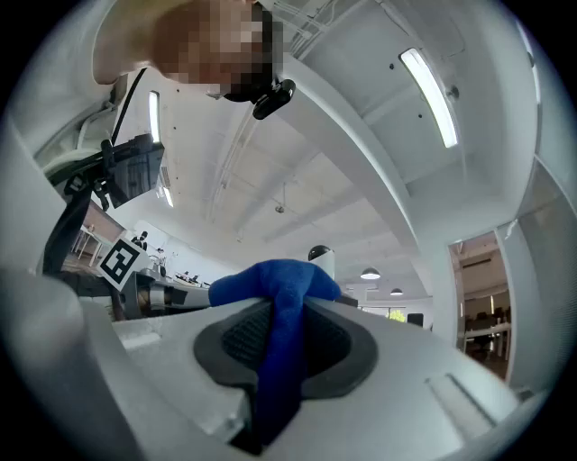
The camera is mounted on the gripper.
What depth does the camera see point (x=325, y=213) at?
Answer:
Estimated at 3.33 metres.
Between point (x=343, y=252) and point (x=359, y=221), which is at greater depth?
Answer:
point (x=343, y=252)
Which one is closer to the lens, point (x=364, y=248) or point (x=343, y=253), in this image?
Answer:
Point (x=364, y=248) sits closer.
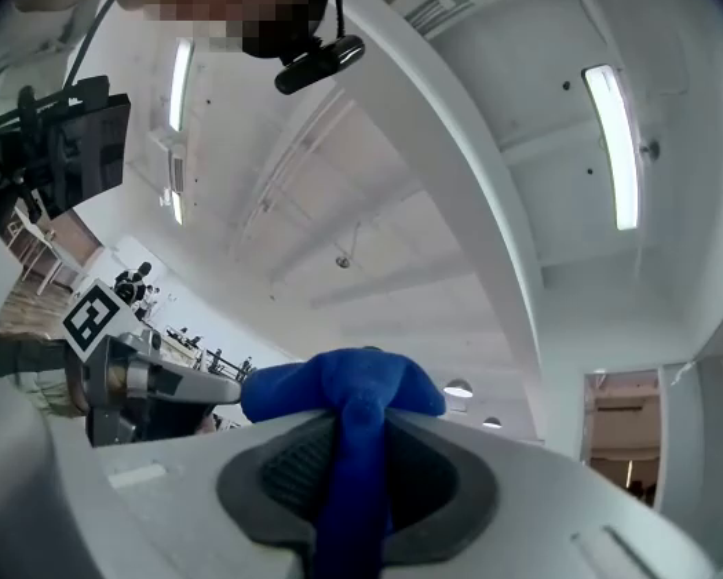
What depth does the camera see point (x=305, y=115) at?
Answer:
Estimated at 1.82 metres.
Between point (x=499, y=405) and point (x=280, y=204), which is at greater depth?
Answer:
point (x=499, y=405)
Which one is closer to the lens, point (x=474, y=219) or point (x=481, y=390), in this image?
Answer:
Point (x=474, y=219) sits closer.
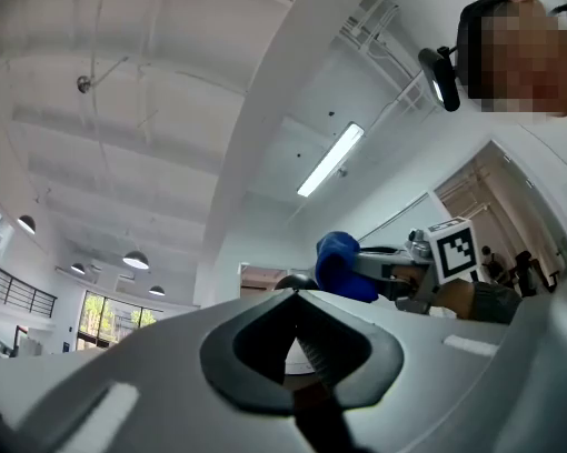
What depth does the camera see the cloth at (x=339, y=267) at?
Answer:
Estimated at 0.25 metres.
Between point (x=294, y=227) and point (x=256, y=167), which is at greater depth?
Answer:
point (x=294, y=227)
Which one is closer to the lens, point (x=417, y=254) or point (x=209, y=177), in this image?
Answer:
Point (x=417, y=254) sits closer.
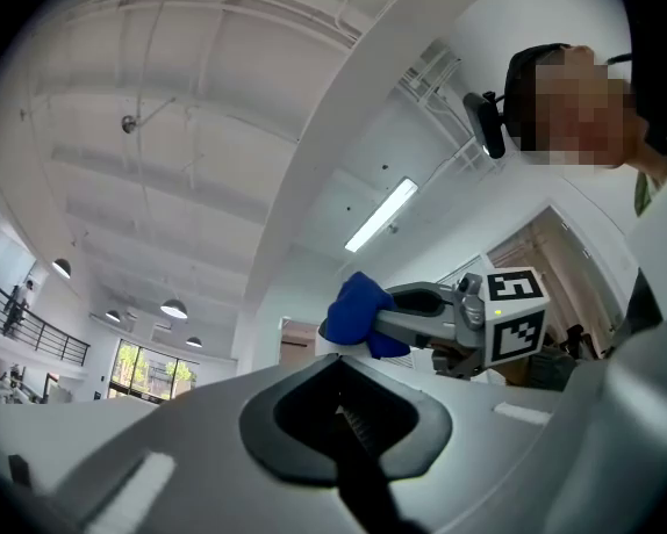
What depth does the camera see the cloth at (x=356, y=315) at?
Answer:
Estimated at 0.19 metres.
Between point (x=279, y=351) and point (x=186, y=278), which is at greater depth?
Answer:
point (x=186, y=278)
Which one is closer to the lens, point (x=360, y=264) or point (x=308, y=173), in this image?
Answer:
Point (x=308, y=173) sits closer.
